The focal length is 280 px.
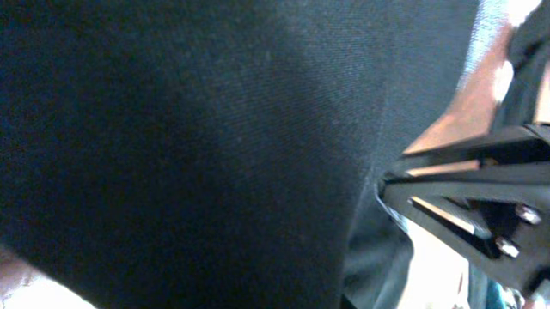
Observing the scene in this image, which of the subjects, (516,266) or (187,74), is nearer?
(187,74)

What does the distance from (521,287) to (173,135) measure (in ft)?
0.572

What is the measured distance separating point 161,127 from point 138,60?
2.1 cm

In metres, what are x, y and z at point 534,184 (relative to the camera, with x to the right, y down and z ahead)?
(0.112, 0.013, 0.120)

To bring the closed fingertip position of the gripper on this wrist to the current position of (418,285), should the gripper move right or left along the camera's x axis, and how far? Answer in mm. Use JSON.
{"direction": "right", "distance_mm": 180}

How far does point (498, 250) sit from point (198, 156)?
15.5 centimetres

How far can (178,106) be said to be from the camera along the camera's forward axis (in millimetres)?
89

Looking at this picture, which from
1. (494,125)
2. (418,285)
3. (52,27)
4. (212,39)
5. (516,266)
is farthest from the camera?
(494,125)

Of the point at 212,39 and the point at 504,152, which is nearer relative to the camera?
the point at 212,39

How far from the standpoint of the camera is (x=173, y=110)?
8.8cm

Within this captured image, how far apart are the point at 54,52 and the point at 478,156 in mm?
195

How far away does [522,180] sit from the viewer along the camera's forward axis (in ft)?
0.404

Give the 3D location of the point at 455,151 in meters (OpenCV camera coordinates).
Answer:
(0.103, -0.002, 0.161)

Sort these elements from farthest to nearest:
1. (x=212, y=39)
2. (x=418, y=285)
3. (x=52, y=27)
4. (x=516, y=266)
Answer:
(x=418, y=285), (x=516, y=266), (x=212, y=39), (x=52, y=27)

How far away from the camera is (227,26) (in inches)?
4.02

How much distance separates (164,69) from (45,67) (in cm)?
3.0

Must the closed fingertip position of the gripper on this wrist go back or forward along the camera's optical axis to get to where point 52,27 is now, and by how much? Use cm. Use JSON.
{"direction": "back", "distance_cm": 2.1}

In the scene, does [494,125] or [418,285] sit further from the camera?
[494,125]

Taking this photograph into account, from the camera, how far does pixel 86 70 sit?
0.252 ft

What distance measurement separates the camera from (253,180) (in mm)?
101

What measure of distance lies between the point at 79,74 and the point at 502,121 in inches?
23.87

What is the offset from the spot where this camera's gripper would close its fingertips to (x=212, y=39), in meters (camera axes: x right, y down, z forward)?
(-0.022, -0.075, 0.003)

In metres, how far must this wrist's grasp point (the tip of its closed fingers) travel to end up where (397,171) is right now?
0.115

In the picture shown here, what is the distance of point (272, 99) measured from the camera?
11.0cm

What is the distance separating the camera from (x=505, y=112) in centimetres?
48.0

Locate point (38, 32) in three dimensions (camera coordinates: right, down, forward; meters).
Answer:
(-0.063, -0.032, 0.073)

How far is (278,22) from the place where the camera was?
0.116m
